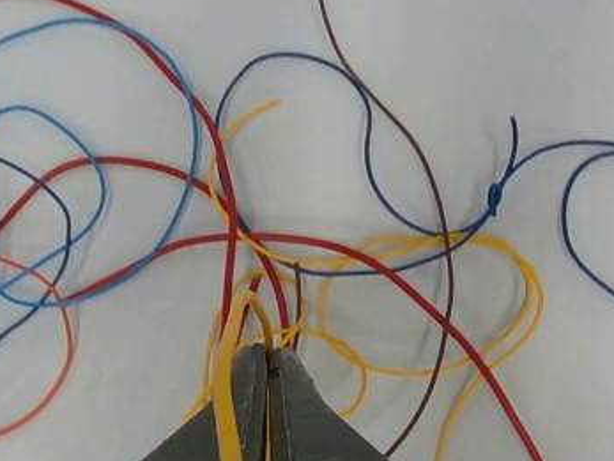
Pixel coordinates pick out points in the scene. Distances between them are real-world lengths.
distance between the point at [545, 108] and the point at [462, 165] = 4.3 cm
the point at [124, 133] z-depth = 31.2 cm
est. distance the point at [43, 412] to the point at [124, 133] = 12.7 cm
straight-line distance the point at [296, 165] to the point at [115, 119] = 8.6 cm
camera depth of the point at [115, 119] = 31.5 cm
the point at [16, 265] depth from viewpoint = 28.9 cm
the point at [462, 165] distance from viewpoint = 29.6 cm
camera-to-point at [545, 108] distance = 30.1 cm
